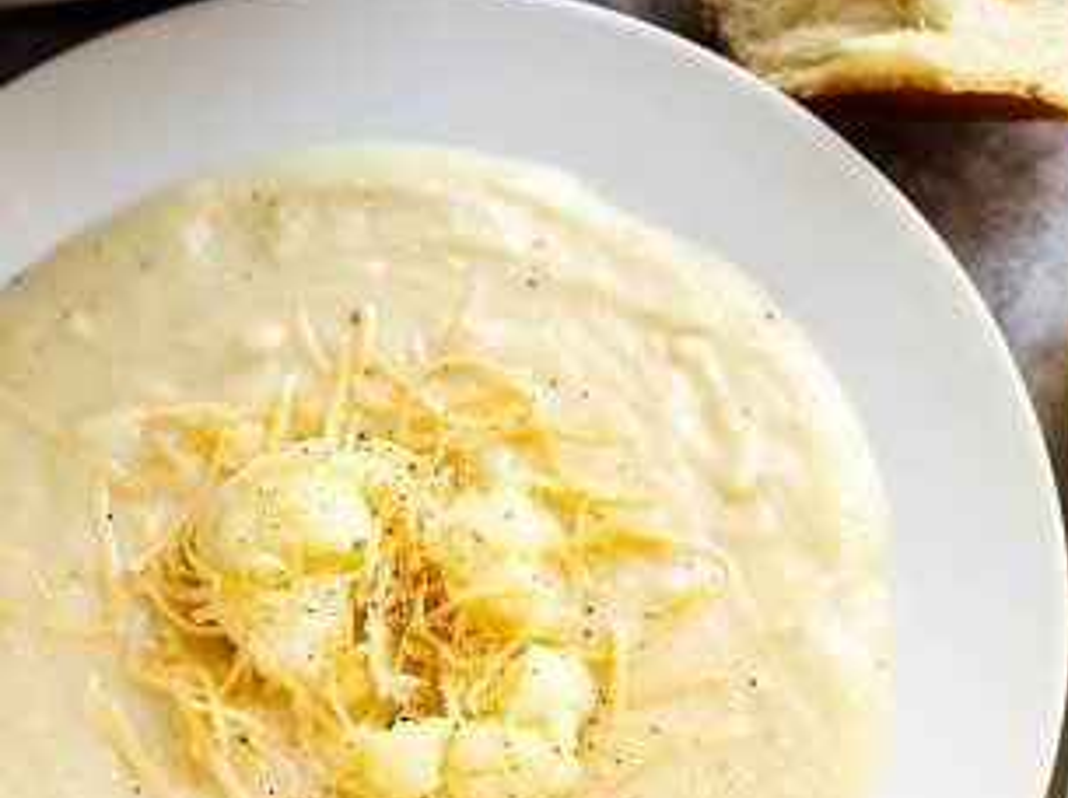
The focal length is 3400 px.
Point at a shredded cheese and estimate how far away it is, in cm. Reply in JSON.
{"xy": [365, 614], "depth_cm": 55.8}
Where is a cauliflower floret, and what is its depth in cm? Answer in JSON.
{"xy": [281, 519], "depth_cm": 55.2}
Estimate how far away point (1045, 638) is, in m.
0.56
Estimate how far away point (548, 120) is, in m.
0.60
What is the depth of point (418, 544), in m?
0.56
